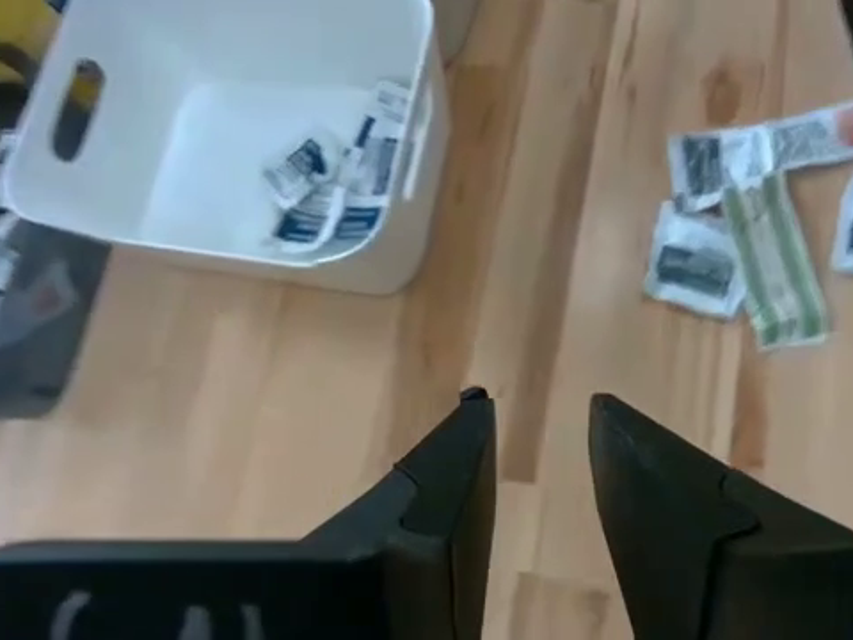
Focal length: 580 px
To centre the green-and-white strip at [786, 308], which direction would be counterproductive to pan, right or left?
=> Left.
To tow the green-and-white strip closer to the centre of the photo, which side of it should the rope be tied to, right or left?
=> Left.
